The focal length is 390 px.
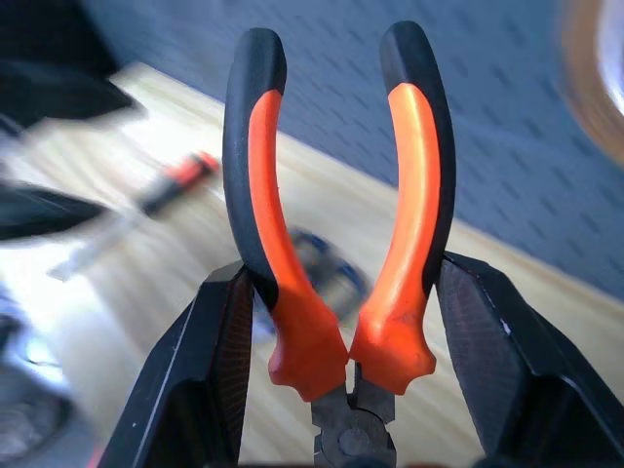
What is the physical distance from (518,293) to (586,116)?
16.0 cm

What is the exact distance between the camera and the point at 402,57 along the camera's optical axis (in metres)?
0.095

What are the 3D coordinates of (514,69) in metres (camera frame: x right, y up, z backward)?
(0.106, 0.084, -0.195)

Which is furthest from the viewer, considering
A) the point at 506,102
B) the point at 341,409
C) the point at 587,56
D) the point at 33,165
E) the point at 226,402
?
the point at 33,165

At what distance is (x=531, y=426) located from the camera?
0.066 m

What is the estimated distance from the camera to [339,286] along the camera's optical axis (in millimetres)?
293

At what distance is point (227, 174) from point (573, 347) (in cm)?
7.7

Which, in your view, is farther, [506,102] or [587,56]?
[506,102]

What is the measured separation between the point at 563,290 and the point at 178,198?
0.336 m

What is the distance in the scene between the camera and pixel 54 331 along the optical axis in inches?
12.62

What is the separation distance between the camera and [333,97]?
1.018 ft

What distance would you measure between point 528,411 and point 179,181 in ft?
1.207

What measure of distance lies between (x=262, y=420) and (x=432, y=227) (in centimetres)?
21.0

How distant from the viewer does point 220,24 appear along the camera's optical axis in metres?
0.345

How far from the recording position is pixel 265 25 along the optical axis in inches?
11.94

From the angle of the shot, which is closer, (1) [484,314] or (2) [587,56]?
(1) [484,314]

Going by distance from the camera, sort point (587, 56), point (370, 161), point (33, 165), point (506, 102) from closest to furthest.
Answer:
point (587, 56), point (506, 102), point (370, 161), point (33, 165)

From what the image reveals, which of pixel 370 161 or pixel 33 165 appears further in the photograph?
pixel 33 165

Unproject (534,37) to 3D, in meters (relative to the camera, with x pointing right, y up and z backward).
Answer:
(0.106, 0.092, -0.177)

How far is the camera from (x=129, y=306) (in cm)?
32.1

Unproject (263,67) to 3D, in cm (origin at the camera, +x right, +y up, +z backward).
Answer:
(-1.0, 4.0, -9.2)

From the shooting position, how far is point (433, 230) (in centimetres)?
8.9

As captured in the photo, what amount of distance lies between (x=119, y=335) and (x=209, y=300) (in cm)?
27.2
